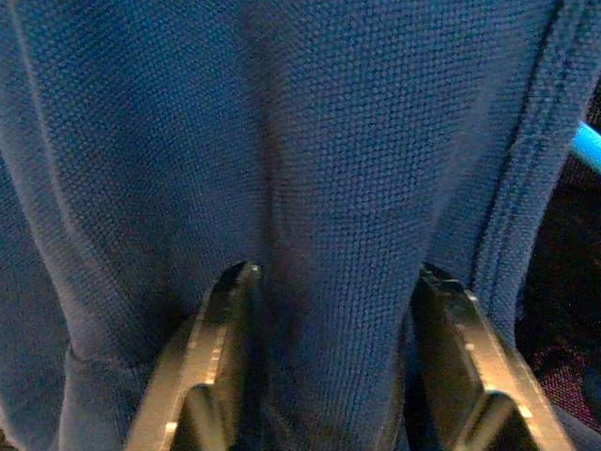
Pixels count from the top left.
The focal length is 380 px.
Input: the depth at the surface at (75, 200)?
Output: Looks like 8.0 cm.
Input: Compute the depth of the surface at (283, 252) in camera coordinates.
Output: It's roughly 9.5 cm from the lens.
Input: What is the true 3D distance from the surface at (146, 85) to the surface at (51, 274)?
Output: Estimated: 4.5 cm.
